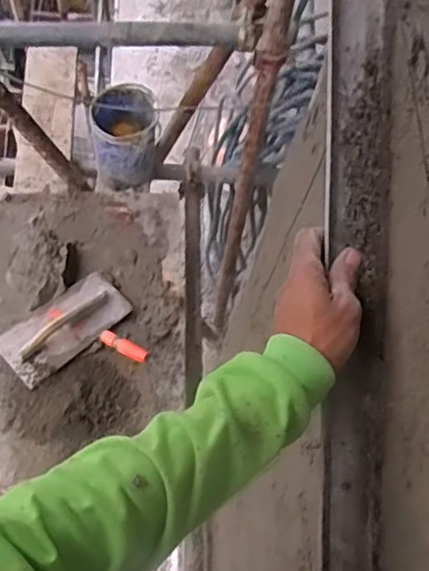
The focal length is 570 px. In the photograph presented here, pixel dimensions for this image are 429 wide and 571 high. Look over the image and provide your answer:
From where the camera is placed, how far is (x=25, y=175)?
1610 mm

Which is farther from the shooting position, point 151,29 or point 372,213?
point 151,29

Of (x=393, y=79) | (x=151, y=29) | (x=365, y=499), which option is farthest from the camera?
(x=151, y=29)

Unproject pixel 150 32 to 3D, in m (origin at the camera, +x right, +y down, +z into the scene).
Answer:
(-0.154, -0.533, 1.367)

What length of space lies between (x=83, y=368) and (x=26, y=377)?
0.137 metres

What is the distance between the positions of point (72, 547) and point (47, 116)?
1.592 meters

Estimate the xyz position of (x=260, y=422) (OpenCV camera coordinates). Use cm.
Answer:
(2.9, 9.4, 37.8)

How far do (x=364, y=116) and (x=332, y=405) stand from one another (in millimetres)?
216

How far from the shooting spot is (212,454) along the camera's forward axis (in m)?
0.358

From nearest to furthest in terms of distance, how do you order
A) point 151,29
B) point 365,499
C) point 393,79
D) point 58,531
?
point 58,531 → point 365,499 → point 393,79 → point 151,29

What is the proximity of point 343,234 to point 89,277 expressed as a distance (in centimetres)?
107.3

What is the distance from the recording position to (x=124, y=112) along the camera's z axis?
1.577 metres

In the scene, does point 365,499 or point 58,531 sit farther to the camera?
point 365,499

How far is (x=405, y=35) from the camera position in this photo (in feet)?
1.543

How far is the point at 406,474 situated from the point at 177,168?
144.6cm

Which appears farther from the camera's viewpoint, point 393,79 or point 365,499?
point 393,79

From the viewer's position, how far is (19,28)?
51.76 inches

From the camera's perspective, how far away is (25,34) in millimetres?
1334

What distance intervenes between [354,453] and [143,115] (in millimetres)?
1313

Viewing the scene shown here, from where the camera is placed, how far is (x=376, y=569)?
41.7cm

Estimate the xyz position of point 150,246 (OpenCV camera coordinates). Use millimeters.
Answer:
(-180, -88, 1554)

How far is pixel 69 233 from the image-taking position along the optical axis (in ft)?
5.017

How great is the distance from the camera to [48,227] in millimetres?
1519
